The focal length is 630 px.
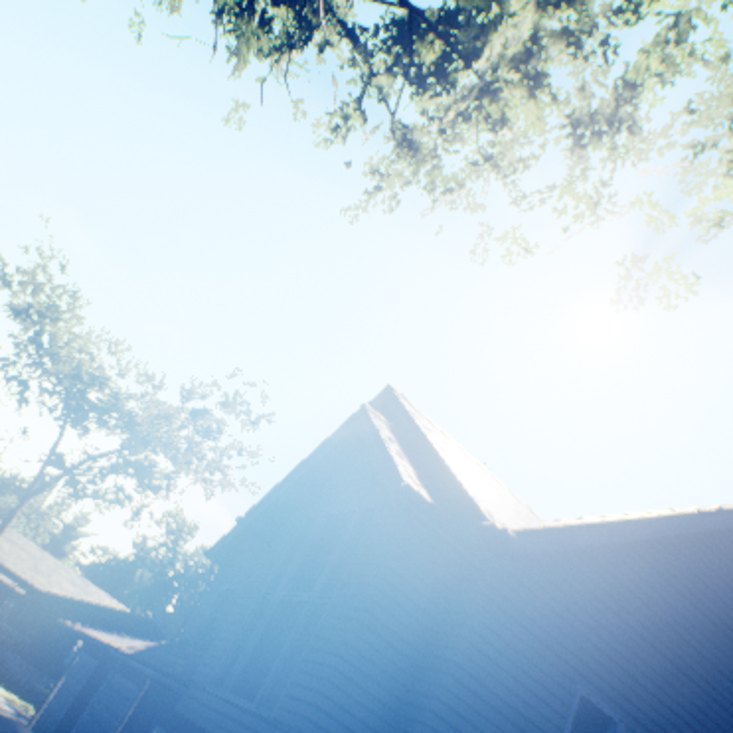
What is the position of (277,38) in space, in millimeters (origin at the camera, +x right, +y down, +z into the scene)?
(-2198, -7557, 15221)

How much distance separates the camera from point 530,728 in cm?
838

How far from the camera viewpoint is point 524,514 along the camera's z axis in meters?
14.2

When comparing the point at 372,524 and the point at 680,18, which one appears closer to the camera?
the point at 680,18

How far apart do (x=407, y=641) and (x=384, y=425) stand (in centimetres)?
396

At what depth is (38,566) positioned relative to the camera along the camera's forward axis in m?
34.1

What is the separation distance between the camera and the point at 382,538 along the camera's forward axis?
354 inches

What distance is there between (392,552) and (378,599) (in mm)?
669

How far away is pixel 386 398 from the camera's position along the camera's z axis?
590 inches

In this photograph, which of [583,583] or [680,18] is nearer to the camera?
[680,18]

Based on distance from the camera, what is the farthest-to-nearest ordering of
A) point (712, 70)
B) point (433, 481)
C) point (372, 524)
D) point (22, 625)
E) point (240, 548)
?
point (22, 625) > point (240, 548) > point (433, 481) > point (372, 524) > point (712, 70)

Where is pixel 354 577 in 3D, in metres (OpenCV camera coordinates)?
(-0.21, 3.00, 8.77)

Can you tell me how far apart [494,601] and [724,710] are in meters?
4.97

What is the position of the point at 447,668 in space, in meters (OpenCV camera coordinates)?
(0.98, 3.84, 7.94)

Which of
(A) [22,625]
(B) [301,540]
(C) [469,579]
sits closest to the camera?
(C) [469,579]

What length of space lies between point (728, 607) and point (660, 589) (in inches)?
67.8

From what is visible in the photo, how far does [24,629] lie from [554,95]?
40.5 metres

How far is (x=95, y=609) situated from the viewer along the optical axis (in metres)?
33.4

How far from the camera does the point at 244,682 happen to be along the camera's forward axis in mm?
10684

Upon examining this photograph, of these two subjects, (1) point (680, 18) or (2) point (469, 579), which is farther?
(2) point (469, 579)

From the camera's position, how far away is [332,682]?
756 centimetres

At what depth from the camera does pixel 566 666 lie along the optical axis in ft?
29.6

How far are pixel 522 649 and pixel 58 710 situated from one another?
18.0 metres
